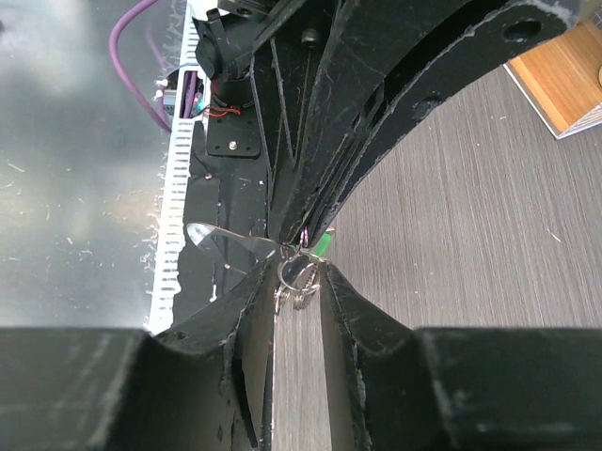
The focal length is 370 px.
[request] How far is the point at (4, 266) from me, looking through this camera?
[A] 16.1 inches [B] 11.0 inches [C] 5.1 inches [D] 7.5 inches
[reply] A
[request] Looking at this photo, what's the depth of the point at (447, 26)?
[A] 2.0 inches [B] 3.6 inches
[reply] B
[request] Tell me the distance from the viewpoint to the point at (334, 135).
[A] 14.0 inches [B] 4.6 inches [C] 24.5 inches [D] 8.0 inches
[reply] B
[request] distance from camera to the point at (374, 162)?
[A] 7.3 inches [B] 10.5 inches [C] 15.1 inches [D] 5.1 inches
[reply] D
[request] Looking at this photo, would you say the point at (225, 83) is nearer to the camera than the point at (540, 85)?
[A] Yes [B] No
[reply] A
[request] How far is the point at (169, 298) from where the picture was taken?
[A] 11.6 inches [B] 32.8 inches [C] 23.2 inches [D] 16.4 inches
[reply] D
